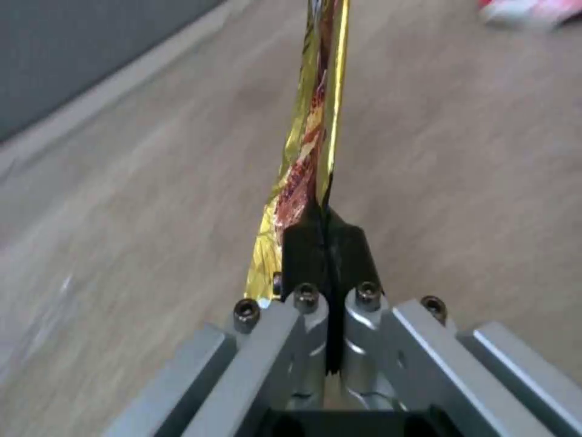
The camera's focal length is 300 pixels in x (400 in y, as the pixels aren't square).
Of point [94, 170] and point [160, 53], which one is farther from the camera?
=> point [160, 53]
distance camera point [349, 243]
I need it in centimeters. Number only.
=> 11.7
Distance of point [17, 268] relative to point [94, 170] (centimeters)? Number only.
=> 13.9
